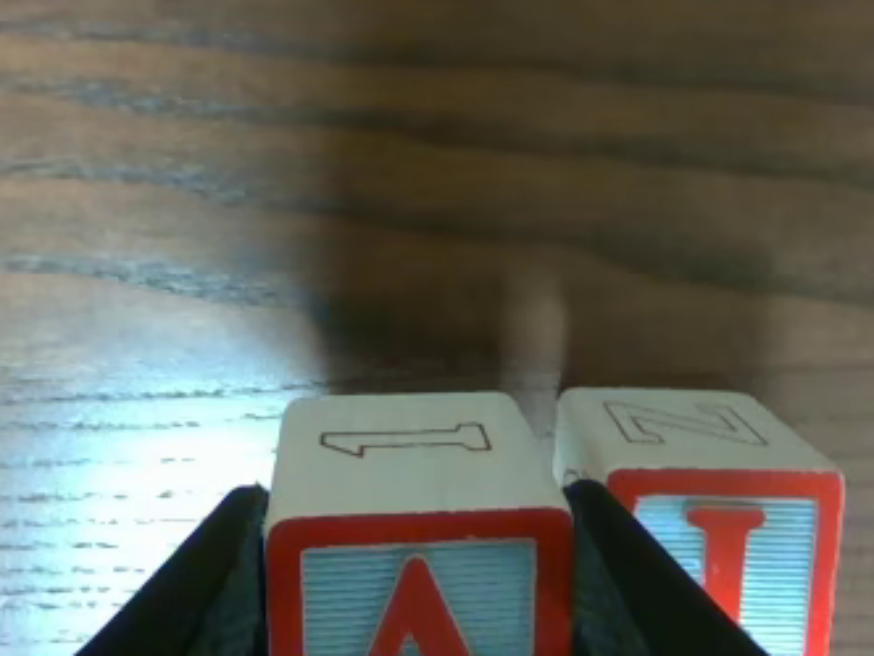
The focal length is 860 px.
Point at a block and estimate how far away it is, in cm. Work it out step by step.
Location: (417, 509)
Opposite edges: (267, 554), (569, 554)
Apparent size = 569 - 267 = 302 px
Physical size ≈ 2.8 cm
Depth = focal length * physical size / apparent size = 860 * 2.8 / 302 = 8.0 cm
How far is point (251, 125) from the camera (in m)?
0.127
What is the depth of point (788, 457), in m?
0.104
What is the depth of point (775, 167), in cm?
12.8
